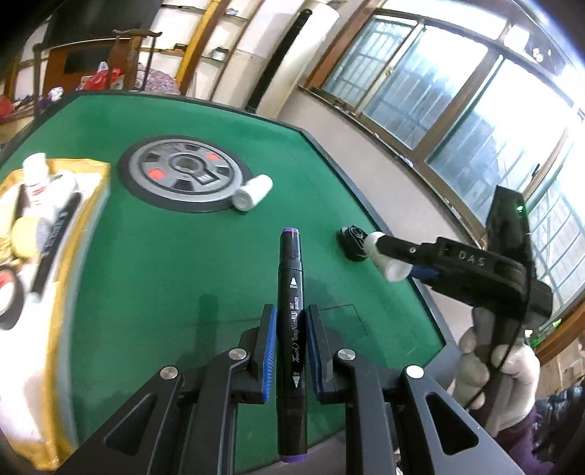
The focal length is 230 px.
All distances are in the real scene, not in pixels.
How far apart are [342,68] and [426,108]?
1.022 m

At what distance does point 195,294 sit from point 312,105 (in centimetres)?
200.1

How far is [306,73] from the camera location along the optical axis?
1633 millimetres

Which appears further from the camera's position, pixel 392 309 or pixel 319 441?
pixel 392 309

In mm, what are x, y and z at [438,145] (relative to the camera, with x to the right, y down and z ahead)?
(875, -620, 986)

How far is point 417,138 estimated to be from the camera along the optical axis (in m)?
1.159

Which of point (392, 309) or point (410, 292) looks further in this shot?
point (410, 292)

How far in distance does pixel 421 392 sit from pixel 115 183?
35.6 cm

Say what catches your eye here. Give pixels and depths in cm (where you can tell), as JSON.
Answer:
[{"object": "yellow-rimmed tray", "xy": [84, 234]}, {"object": "black marker", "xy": [291, 292], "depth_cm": 12.1}]

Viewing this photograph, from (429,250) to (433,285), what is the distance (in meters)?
0.078

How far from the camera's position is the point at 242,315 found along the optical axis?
21.2cm

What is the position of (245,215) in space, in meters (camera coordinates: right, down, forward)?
(-0.060, -0.052, 0.311)

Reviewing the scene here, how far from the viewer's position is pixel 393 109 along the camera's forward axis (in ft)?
4.125

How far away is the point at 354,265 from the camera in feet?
1.169

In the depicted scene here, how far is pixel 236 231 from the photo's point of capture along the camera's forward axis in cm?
28.1

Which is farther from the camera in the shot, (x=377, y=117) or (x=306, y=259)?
(x=377, y=117)

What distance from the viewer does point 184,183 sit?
290 millimetres

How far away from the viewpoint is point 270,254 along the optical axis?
284mm
